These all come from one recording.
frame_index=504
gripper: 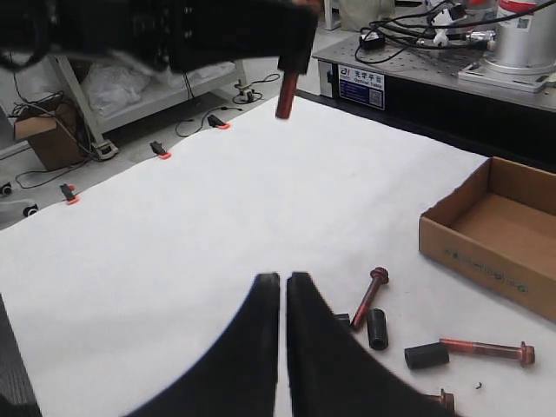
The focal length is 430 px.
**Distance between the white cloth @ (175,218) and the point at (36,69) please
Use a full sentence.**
In the real scene, the white cloth @ (175,218) and the point at (36,69) are separated by 2.08 metres, point to point.

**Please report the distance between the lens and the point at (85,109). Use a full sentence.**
The depth of the point at (85,109) is 2.15 metres.

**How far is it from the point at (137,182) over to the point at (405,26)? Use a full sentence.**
In the real scene, the point at (137,182) and the point at (405,26) are separated by 0.60 metres, point to point.

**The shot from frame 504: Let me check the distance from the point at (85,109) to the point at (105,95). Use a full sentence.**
The distance from the point at (85,109) to the point at (105,95) is 0.13 metres.

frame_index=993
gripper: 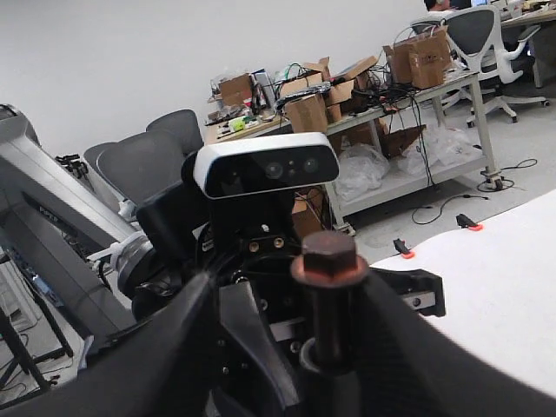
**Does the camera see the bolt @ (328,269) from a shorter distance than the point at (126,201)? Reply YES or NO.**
YES.

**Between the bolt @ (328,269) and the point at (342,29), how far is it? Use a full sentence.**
The direct distance between the point at (342,29) and the bolt @ (328,269) works out to 3.98 metres.

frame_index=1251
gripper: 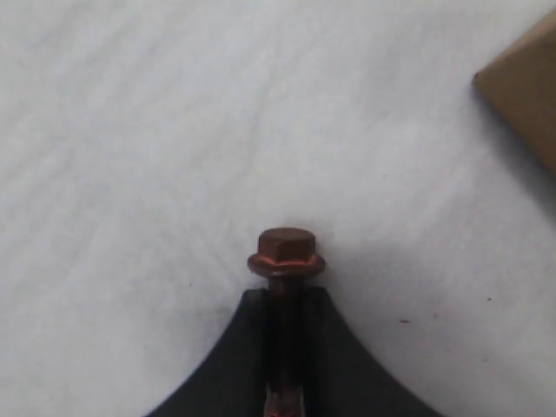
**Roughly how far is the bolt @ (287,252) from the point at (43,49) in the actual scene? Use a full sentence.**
A string stretched from the bolt @ (287,252) to the point at (43,49) would measure 0.08 metres.

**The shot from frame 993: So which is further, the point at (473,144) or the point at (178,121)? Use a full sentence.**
Of the point at (473,144) and the point at (178,121), the one with the larger depth is the point at (178,121).

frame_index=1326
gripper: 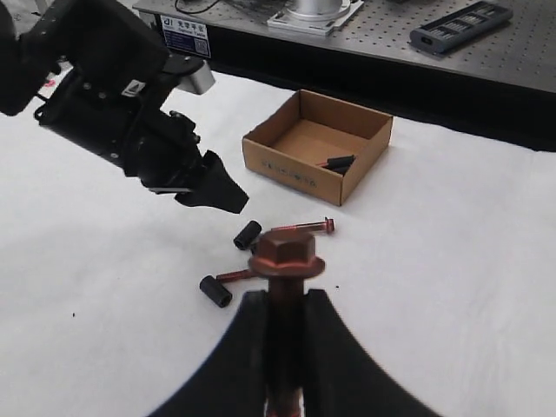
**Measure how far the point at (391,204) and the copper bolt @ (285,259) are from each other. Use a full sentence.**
Taking depth into account, the point at (391,204) and the copper bolt @ (285,259) are 0.45 metres apart.

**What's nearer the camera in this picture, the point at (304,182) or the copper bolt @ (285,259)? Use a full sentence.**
Of the point at (304,182) and the copper bolt @ (285,259), the one in front from the camera's view is the copper bolt @ (285,259).

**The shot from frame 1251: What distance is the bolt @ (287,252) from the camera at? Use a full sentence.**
The bolt @ (287,252) lies at roughly 0.10 metres from the camera.

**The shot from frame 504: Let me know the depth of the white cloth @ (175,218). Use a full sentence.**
The scene depth at the white cloth @ (175,218) is 0.60 metres.

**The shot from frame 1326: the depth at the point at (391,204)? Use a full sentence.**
The depth of the point at (391,204) is 0.53 metres.

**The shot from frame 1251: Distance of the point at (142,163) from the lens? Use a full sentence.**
From the lens, the point at (142,163) is about 0.11 metres away.

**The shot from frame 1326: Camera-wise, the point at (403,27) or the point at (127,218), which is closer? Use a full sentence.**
Comparing the point at (403,27) with the point at (127,218), the nearer to the camera is the point at (127,218).

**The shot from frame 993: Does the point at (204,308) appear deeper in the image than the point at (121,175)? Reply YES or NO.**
NO.

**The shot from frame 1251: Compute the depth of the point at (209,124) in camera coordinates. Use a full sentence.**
The depth of the point at (209,124) is 0.11 metres.

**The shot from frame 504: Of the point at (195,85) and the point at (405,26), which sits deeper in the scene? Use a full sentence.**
Of the point at (195,85) and the point at (405,26), the one sitting further away is the point at (195,85).

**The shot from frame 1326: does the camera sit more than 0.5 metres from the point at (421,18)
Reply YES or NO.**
YES.

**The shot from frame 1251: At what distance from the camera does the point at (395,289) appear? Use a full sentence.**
As far as I can tell, the point at (395,289) is 0.11 metres from the camera.

